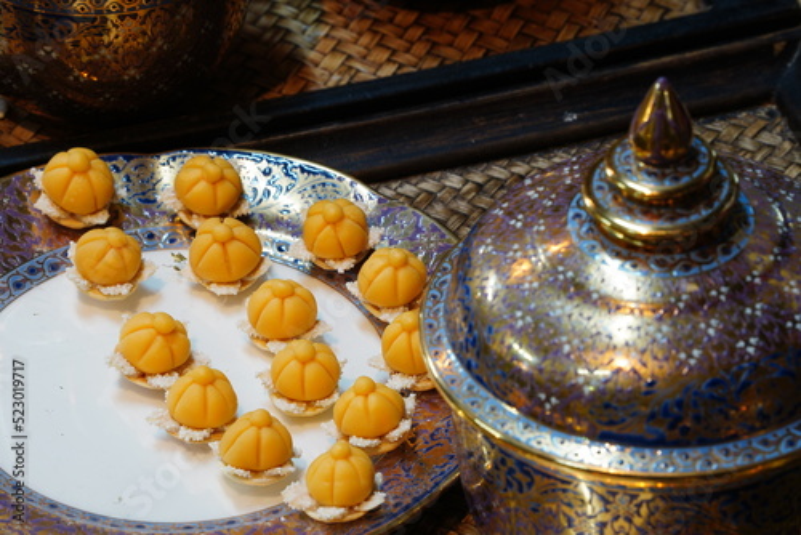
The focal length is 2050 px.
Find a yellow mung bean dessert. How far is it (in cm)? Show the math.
Position in the image: (337, 486)
Edges: (287, 503), (375, 471)
Size in the image = sqrt((375 - 287)^2 + (503 - 471)^2) = 94 px
True size ≈ 3.3 cm
Distance = focal length * true size / size in the image = 2050 * 3.3 / 94 = 72.0 cm
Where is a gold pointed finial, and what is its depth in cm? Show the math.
Position in the image: (660, 127)
Edges: (660, 165), (662, 79)
Size in the image = sqrt((662 - 660)^2 + (165 - 79)^2) = 86 px
True size ≈ 2.6 cm
Distance = focal length * true size / size in the image = 2050 * 2.6 / 86 = 62.0 cm
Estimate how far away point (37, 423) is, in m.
0.765
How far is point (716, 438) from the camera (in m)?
0.614
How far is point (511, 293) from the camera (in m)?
0.640
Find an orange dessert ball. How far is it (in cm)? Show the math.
Position in the image: (257, 442)
Edges: (220, 446), (290, 439)
Size in the image = sqrt((290 - 220)^2 + (446 - 439)^2) = 70 px
True size ≈ 2.5 cm
Distance = focal length * true size / size in the image = 2050 * 2.5 / 70 = 73.2 cm
